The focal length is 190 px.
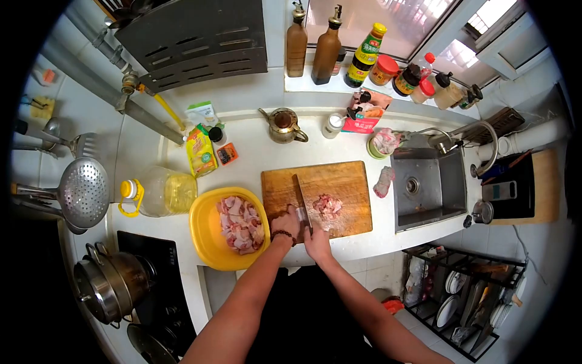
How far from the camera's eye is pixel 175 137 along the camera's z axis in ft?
2.012

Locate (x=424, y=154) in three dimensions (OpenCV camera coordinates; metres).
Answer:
(0.739, -0.136, 0.882)

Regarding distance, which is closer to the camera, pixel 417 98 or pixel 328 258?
pixel 328 258

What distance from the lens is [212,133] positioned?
62.6cm

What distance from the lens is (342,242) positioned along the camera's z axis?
666 mm

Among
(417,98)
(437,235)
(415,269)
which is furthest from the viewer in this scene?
(415,269)

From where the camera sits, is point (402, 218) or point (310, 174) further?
point (402, 218)

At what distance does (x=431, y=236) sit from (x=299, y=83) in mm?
910

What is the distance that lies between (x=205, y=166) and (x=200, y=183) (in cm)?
8.2

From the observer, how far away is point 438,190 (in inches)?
37.37

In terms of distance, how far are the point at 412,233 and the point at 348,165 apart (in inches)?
17.19

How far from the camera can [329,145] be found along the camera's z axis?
0.701m

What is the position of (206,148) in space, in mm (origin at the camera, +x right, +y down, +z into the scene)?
(-338, -111, 647)

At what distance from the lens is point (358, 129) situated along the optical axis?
0.681 metres

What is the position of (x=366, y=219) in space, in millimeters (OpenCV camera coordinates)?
(265, 155, 655)

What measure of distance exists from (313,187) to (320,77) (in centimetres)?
38.2

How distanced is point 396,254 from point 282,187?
1.378 meters

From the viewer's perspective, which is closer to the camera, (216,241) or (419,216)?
(216,241)

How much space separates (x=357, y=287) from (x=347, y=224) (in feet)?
0.939

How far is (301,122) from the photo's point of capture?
0.717 metres

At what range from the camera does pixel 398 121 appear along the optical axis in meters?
0.723

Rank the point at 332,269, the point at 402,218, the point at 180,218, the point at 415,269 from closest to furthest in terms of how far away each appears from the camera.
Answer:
the point at 332,269
the point at 180,218
the point at 402,218
the point at 415,269

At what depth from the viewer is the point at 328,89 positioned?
1.892 ft
